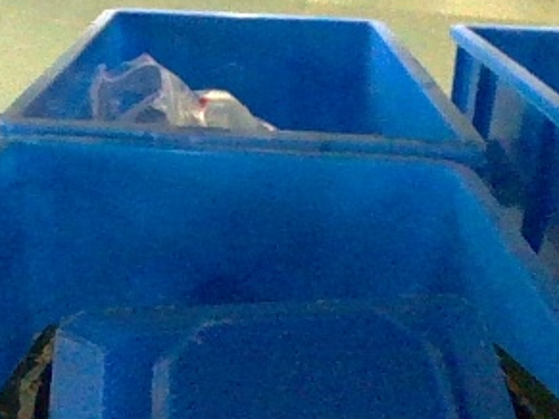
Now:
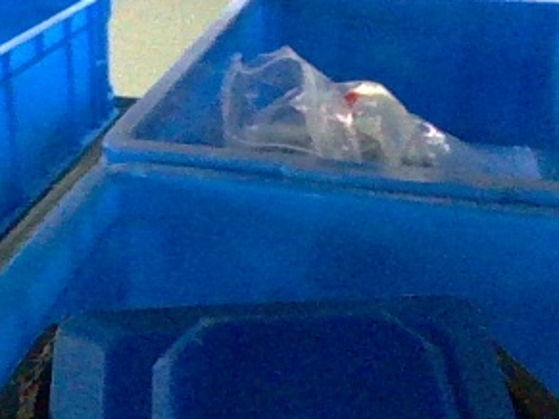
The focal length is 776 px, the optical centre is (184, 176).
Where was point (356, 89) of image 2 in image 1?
[206, 95]
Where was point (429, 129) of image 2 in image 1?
[268, 127]
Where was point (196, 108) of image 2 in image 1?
[68, 110]
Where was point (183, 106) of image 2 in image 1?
[60, 101]
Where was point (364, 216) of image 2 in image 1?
[217, 168]
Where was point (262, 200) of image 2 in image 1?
[135, 160]
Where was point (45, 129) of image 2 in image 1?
out of view
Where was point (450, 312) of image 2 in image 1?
on the gripper
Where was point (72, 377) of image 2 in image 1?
on the gripper
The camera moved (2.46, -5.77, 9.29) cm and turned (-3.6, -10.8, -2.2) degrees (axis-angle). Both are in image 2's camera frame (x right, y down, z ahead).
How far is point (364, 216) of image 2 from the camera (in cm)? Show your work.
Same point in image 1: (217, 168)
Lens distortion: small
Corrected for the turn = (217, 168) rotated by (3.6, 10.8, 2.2) degrees = (368, 122)
Disparity in y = 122 − 216 = -94 px
Pixels from centre = 122 − 176 = -54 px
Depth = (focal length × move down − pixels from centre × move ahead) ÷ disparity = (776 × (-5.77) − (-54) × 9.29) ÷ (-94) = (-4477.52 − (-501.66)) ÷ (-94) = -3975.86 ÷ (-94) = 42.3 cm
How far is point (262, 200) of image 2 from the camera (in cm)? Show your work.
Same point in image 1: (135, 160)
Lens distortion: small
Corrected for the turn = (135, 160) rotated by (3.6, 10.8, 2.2) degrees = (284, 112)
Disparity in y = 112 − 200 = -88 px
Pixels from centre = 112 − 176 = -64 px
Depth = (focal length × move down − pixels from centre × move ahead) ÷ disparity = (776 × (-5.77) − (-64) × 9.29) ÷ (-88) = (-4477.52 − (-594.56)) ÷ (-88) = -3882.96 ÷ (-88) = 44.1 cm
